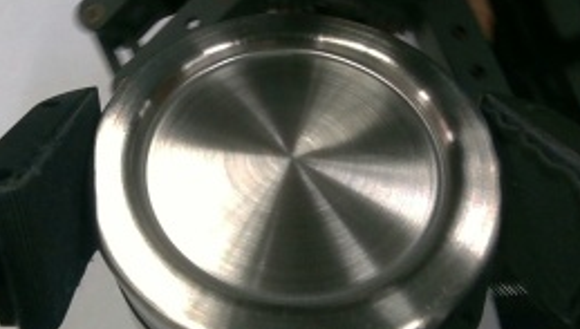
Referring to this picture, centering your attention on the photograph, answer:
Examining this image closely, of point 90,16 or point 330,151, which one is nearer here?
point 330,151

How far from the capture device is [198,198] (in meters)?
0.082

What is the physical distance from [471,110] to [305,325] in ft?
0.165

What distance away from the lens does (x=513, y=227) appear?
0.095 metres

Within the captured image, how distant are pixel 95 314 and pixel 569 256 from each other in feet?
0.662

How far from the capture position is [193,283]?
0.074 meters

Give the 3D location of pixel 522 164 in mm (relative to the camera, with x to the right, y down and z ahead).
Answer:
(42, 0, 91)

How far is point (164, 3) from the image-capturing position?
14.0cm

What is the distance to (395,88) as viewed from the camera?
94 millimetres

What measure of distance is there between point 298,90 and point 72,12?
0.951 feet

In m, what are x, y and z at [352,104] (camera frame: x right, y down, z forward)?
(0.012, -0.011, 0.093)

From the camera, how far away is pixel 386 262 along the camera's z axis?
0.078 metres

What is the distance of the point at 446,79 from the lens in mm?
95

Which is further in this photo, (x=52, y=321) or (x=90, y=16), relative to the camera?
(x=90, y=16)

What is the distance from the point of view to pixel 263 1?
13.2 centimetres

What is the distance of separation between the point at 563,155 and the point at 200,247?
0.200ft

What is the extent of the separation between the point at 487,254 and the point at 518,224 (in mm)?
17

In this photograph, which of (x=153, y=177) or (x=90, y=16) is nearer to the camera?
(x=153, y=177)

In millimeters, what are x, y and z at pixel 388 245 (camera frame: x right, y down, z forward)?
(16, 13, 80)

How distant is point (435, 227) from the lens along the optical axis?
82 mm
